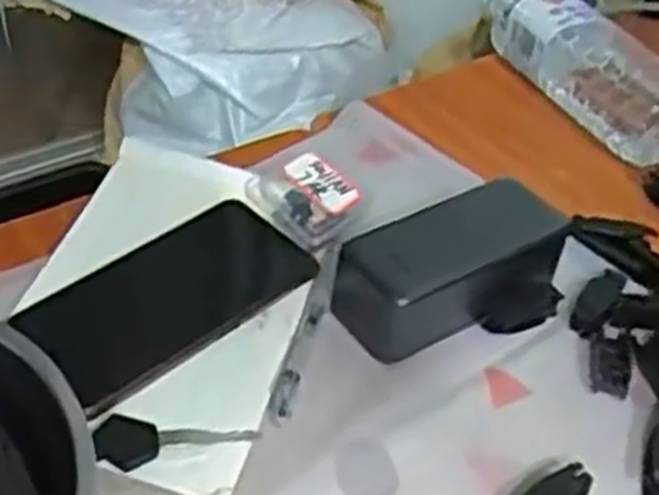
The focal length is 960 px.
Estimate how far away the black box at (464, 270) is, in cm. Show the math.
Edges: (337, 318), (570, 221)
Actual size ≈ 14.3 cm
Apparent size = sqrt((570 - 337)^2 + (318 - 221)^2) = 252 px
Depth = focal length * actual size / apparent size = 960 * 14.3 / 252 = 54.5 cm
